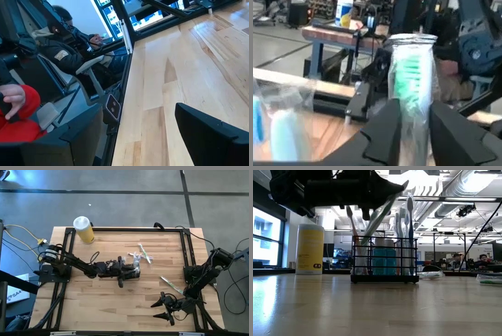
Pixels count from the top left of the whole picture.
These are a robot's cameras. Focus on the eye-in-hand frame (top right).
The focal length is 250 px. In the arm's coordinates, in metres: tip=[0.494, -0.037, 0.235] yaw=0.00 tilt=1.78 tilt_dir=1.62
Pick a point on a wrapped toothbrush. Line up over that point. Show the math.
Wrapped toothbrush: pixel (413, 97)
Where the gripper would land: (415, 115)
Error right in the picture: about -0.004 m
Error up in the picture: about -0.004 m
Picture right, in the arm's axes = (cos(yaw), sin(yaw)) = (cos(0.00), sin(0.00)) = (1.000, 0.000)
Picture up, in the arm's axes = (-sin(yaw), cos(yaw)) = (0.000, 1.000)
Move = error right * picture right + error up * picture up = -0.004 * (1.000, 0.000) + (-0.004) * (0.000, 1.000) = (-0.004, -0.004) m
New position = tip + move = (0.494, -0.037) + (-0.004, -0.004) = (0.490, -0.041) m
Distance to move = sqrt((-0.004)^2 + (-0.004)^2) = 0.006 m
Already lined up (within 0.02 m)? 0.006 < 0.02, so yes
